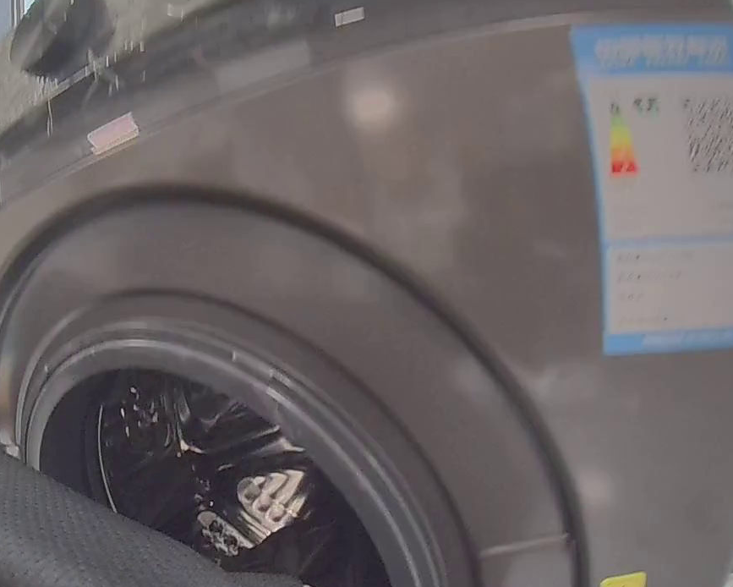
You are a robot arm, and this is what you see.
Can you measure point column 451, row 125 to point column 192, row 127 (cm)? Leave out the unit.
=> 10.8
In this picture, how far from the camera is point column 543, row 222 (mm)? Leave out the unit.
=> 151
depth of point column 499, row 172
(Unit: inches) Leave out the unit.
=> 6.0
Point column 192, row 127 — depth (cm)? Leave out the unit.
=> 17.8
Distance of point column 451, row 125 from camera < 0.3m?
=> yes
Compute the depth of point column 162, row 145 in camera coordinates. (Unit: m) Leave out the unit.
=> 0.183
